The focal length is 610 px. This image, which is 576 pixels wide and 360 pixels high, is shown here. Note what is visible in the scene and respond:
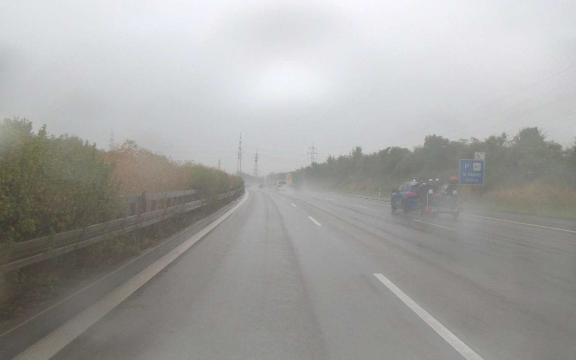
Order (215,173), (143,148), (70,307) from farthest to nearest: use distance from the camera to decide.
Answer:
(215,173) > (143,148) > (70,307)

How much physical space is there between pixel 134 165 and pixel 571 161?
108ft

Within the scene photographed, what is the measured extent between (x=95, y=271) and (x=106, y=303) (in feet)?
5.55

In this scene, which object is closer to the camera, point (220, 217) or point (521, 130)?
point (220, 217)

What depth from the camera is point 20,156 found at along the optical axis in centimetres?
719

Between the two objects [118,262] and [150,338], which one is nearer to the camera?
[150,338]

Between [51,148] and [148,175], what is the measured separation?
8.07 metres

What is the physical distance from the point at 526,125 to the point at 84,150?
4483cm

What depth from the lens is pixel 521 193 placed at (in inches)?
1916

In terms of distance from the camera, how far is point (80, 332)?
624cm

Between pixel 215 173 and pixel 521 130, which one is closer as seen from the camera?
pixel 215 173

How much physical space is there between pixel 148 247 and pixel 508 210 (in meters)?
41.5

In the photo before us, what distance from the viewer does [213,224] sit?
22325mm

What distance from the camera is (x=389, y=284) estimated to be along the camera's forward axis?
9.27m

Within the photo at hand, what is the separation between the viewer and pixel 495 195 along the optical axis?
161 ft

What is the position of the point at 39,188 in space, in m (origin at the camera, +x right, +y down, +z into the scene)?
(-3.03, 0.10, 7.44)

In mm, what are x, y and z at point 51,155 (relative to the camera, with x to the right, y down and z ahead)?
(-3429, -346, 8849)

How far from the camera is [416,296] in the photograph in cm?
810

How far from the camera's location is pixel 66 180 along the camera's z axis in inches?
315

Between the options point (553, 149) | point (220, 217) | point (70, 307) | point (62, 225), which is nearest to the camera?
point (70, 307)

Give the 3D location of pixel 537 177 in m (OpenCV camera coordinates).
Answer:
(18.04, -0.16, 44.21)

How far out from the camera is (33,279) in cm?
837

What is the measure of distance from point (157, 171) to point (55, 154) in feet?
28.4
